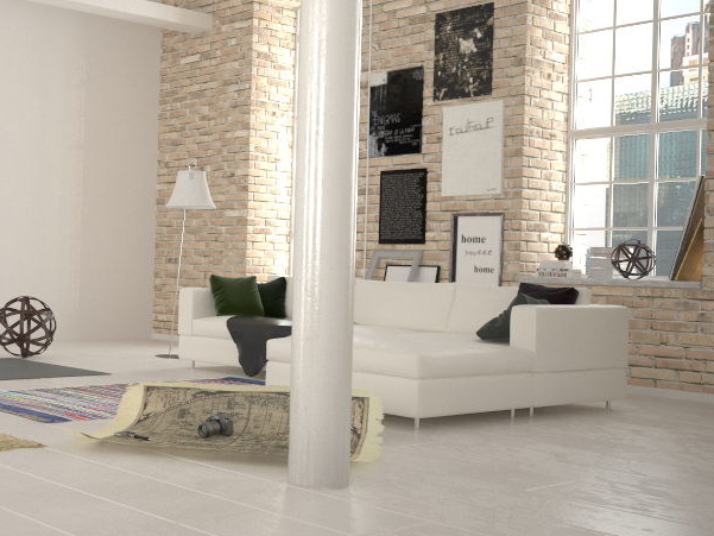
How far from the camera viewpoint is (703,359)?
824 cm

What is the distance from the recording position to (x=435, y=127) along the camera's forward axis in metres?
9.75

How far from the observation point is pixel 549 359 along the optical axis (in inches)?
265

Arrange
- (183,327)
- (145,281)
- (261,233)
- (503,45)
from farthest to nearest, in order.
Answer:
(145,281), (261,233), (503,45), (183,327)

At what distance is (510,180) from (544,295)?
208cm

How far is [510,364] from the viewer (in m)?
6.44

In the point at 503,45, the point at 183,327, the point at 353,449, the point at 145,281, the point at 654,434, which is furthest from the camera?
the point at 145,281

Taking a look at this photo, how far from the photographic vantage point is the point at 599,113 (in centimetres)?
956

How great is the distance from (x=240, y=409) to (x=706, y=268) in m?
4.10

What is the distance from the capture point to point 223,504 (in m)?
3.77

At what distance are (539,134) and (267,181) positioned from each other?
3228 millimetres

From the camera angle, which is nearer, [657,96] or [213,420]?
[213,420]

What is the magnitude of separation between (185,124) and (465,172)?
3822 millimetres

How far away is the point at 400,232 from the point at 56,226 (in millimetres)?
3839

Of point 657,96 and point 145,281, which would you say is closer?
point 657,96

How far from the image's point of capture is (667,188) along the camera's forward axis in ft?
30.1

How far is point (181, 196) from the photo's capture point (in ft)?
30.0

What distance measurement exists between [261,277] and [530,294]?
178 inches

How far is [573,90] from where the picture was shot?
9681mm

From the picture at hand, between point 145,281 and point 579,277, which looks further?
point 145,281

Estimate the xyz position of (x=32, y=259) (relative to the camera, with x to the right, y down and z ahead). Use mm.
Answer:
(-3440, -87, 10990)

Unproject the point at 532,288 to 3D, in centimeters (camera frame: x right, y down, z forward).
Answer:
(113, 13, 749)

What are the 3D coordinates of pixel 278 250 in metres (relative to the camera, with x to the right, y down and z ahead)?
(-0.85, -0.19, 11.64)
